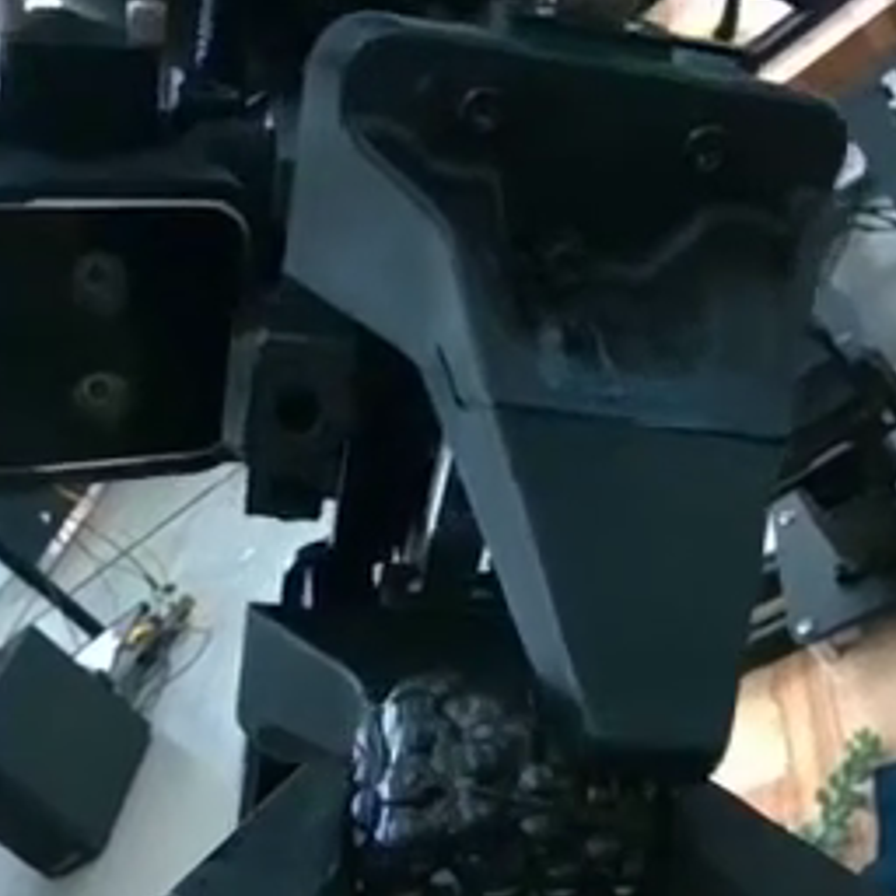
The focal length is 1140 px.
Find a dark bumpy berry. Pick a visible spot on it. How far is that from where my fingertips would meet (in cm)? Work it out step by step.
Where the fingertips would meet: pixel (511, 817), depth ≈ 11.0 cm
Dark bumpy berry: pixel (505, 841), depth ≈ 8.7 cm
Forward = object depth − fingertip depth = 8.7 − 11.0 = -2.3 cm
Right of the fingertips ≈ -0.3 cm
Down from the fingertips ≈ -0.2 cm
Total distance = √(forward² + right² + down²) = √((-2.3)² + (-0.3)² + (-0.2)²) = 2.3 cm
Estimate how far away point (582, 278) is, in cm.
11.4
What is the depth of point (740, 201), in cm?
12.3
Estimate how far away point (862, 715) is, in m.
0.583
